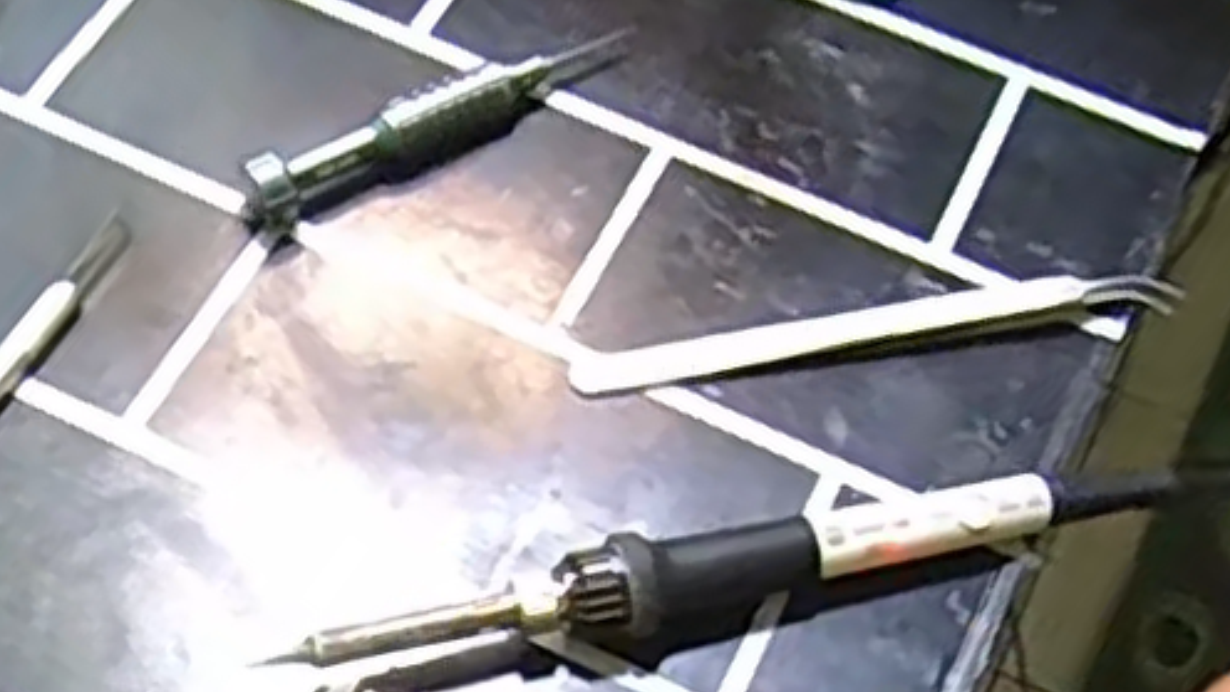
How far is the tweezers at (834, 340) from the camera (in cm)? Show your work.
Opposite edges: (567, 375), (1175, 286)
True size across the view ≈ 15.0 cm
Size in pixels = √((1175 - 567)² + (375 - 286)²) = 614 px
Focal length ≈ 1570 px
Distance = focal length · true size / size in pixels = 1570 · 15.0 / 614 = 38.4 cm
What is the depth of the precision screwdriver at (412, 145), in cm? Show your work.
Opposite edges: (241, 208), (626, 51)
True size across the view ≈ 10.7 cm
Size in pixels = √((626 - 241)² + (208 - 51)²) = 416 px
Distance = focal length · true size / size in pixels = 1570 · 10.7 / 416 = 40.4 cm
